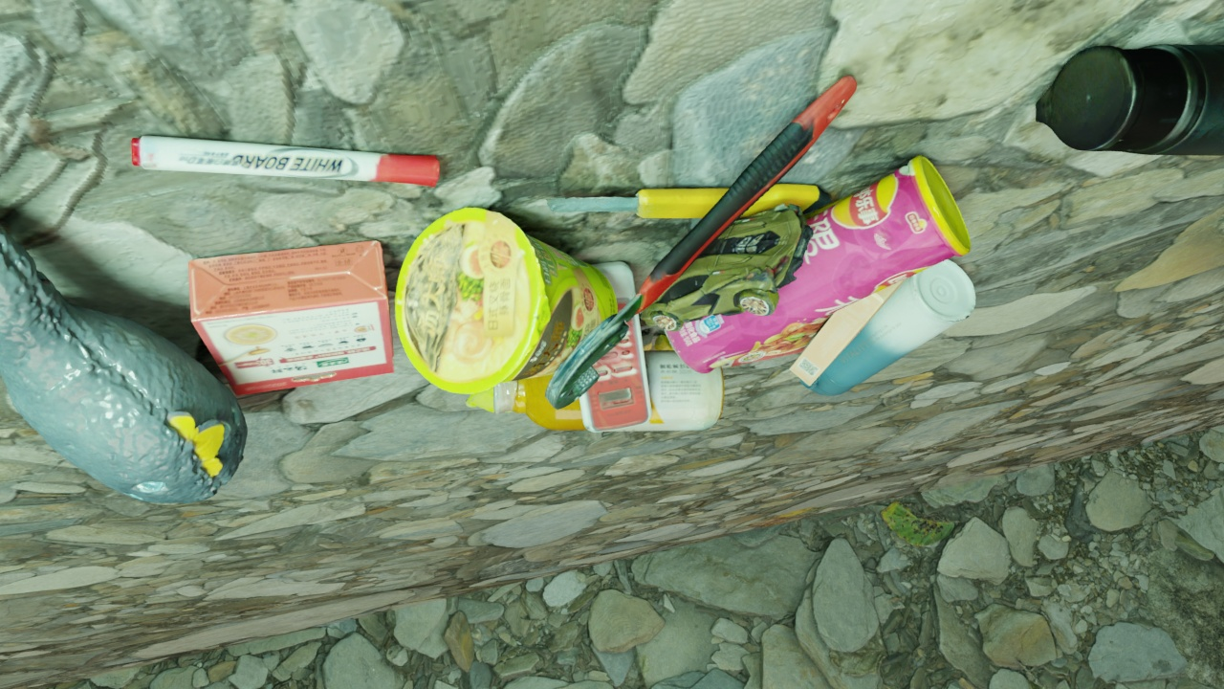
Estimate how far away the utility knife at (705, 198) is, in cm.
56.7
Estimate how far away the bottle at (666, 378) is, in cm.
73.3
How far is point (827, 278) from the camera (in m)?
0.588
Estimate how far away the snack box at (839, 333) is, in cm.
75.0
